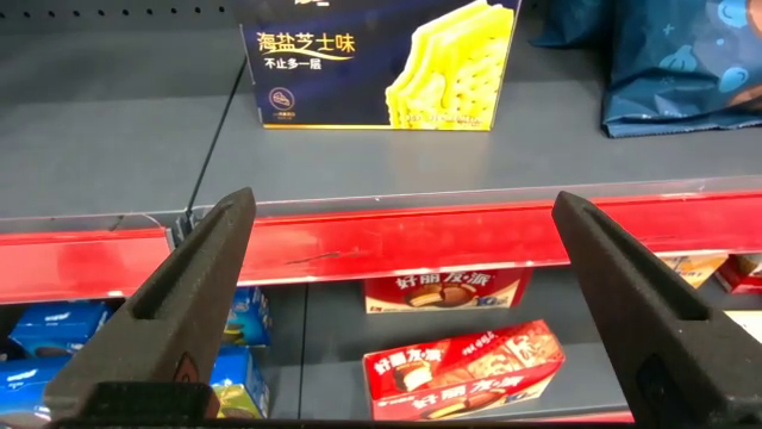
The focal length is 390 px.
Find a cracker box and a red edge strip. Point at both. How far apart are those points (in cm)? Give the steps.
Cracker box: pixel (380, 60), depth: about 23.1 cm
Red edge strip: pixel (393, 243), depth: about 22.3 cm
Difference across the image: about 10.9 cm
Depth difference = 23.1 - 22.3 = 0.8 cm
Distance = sqrt(difference across the image^2 + depth difference^2) = sqrt(10.9^2 + 0.8^2) = 10.9 cm
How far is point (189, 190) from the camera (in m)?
0.228
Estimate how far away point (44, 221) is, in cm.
21.1
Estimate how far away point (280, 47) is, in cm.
22.8
